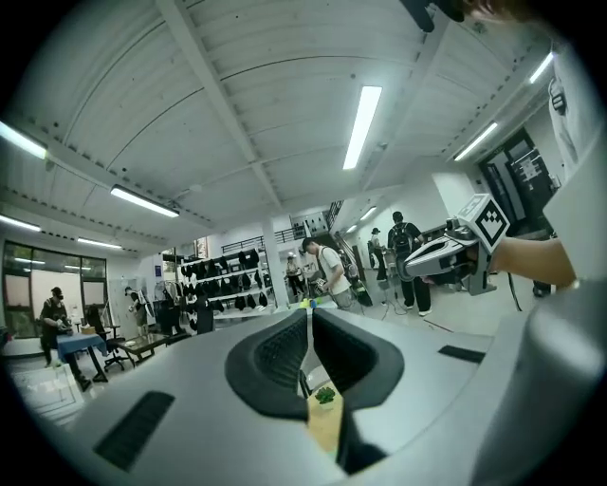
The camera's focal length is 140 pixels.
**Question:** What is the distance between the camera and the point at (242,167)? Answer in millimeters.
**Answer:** 1703 mm

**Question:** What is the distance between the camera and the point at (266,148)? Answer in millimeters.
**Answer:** 1693 mm

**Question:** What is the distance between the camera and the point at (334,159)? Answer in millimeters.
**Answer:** 2236 mm

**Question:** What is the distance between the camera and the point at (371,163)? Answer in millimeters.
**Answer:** 2407 mm

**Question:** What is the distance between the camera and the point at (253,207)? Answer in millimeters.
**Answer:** 3220 mm

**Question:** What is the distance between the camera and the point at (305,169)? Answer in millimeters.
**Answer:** 2348 mm

